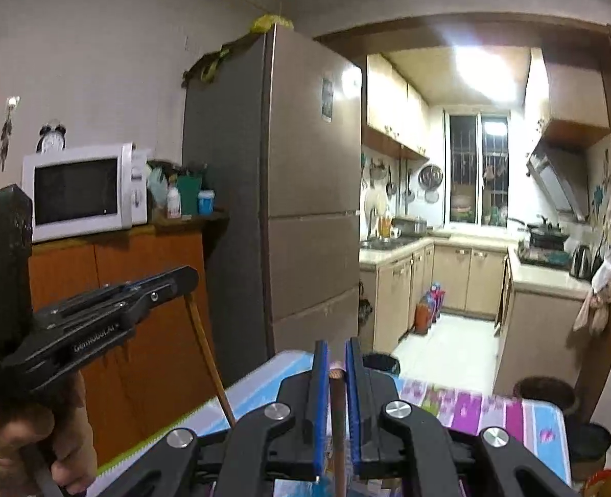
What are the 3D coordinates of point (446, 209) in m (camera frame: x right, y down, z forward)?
(1.621, -0.477, 3.361)

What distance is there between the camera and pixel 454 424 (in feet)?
1.71

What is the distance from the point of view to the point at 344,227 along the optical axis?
4.354 feet

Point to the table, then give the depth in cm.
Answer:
(490, 410), 54.1 cm

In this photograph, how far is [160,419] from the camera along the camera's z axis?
942mm

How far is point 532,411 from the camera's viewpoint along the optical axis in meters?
0.50

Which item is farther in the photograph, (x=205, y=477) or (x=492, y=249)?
(x=492, y=249)

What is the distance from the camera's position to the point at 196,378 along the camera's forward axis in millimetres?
1093

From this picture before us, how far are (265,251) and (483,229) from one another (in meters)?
3.04

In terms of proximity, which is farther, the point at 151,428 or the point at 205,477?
the point at 151,428

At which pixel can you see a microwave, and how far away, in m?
(81, 190), 0.704 m

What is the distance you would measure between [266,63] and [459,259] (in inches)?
104.22

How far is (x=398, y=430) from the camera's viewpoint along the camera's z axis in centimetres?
6.7

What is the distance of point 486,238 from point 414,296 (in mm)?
1141

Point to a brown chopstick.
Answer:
(339, 453)

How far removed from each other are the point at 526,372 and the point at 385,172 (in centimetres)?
239.4

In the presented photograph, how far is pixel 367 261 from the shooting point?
74.68 inches

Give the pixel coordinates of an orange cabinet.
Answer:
(142,325)

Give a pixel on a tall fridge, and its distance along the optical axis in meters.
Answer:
(306, 223), 1.141 meters

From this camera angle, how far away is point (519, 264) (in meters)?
1.75

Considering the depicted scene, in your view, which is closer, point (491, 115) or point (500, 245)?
point (500, 245)

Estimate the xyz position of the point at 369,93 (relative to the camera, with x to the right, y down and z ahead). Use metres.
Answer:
(0.408, -1.071, 1.934)
